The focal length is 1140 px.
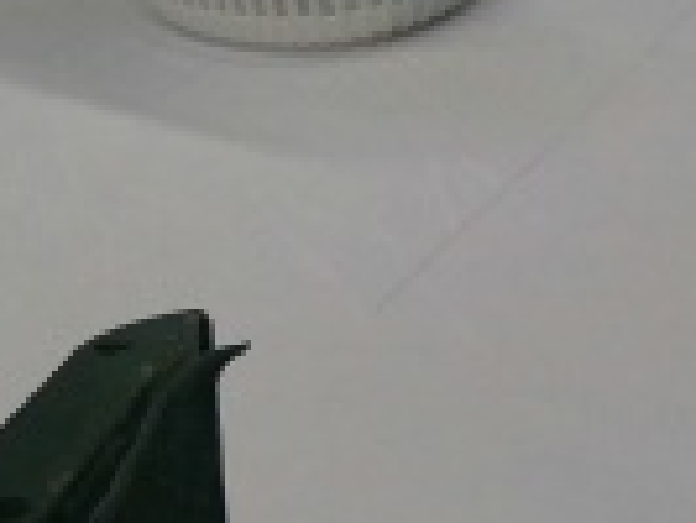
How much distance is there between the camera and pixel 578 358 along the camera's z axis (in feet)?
0.709

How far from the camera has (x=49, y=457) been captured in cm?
7.5

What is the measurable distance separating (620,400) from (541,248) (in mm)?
52

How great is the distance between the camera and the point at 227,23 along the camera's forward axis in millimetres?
355

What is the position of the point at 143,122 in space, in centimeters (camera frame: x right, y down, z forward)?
(-5.5, -3.7, 32.7)

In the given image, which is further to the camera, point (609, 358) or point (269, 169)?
point (269, 169)

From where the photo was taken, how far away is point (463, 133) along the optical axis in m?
0.295

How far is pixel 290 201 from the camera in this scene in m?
0.280

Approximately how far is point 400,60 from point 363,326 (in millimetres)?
126

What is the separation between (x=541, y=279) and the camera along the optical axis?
238 millimetres

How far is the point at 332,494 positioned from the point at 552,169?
0.112 metres

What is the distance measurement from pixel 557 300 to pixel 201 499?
0.151 m

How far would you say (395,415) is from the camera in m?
0.210

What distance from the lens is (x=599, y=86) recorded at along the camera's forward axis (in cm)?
30.6

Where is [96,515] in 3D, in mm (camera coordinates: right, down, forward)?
(-15, 16, 72)

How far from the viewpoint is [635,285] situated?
0.232 metres

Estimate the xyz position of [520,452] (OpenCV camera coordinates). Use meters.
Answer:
(0.031, 0.034, 0.197)

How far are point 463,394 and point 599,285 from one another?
0.042 metres

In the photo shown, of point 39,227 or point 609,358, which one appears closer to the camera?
point 609,358

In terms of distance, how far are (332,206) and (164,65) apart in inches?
4.25
